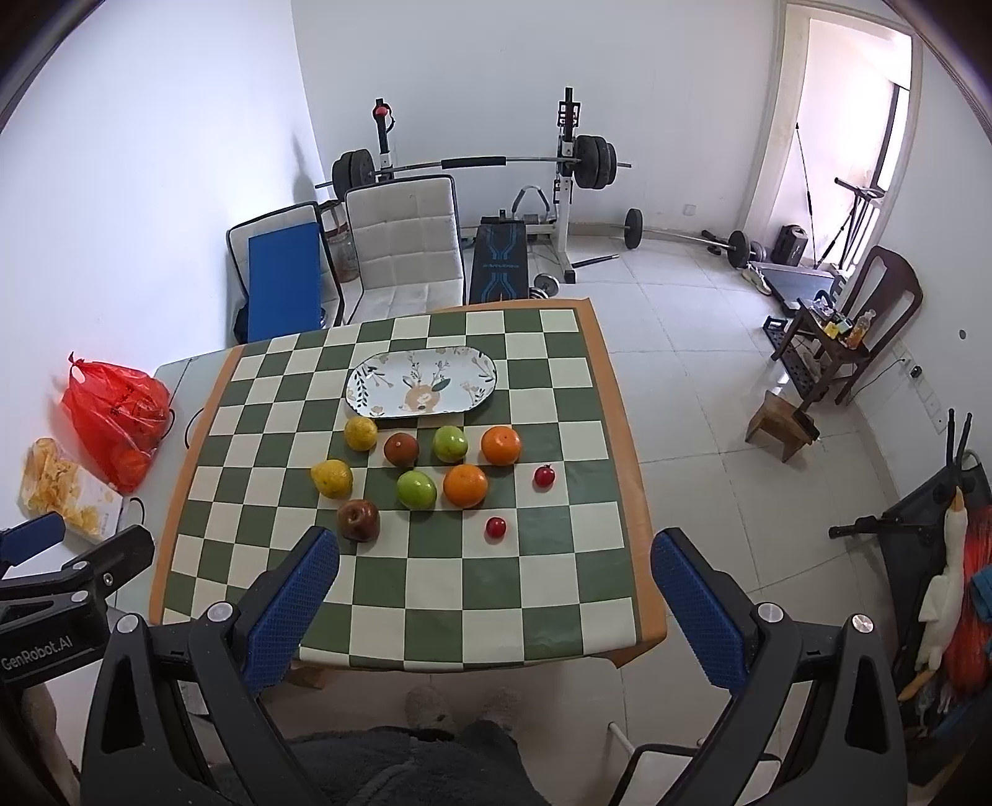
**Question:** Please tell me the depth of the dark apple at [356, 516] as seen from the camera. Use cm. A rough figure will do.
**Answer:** approximately 50 cm

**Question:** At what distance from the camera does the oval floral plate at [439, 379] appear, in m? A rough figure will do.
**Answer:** approximately 0.70 m

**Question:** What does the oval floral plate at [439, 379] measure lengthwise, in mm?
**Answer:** approximately 282 mm

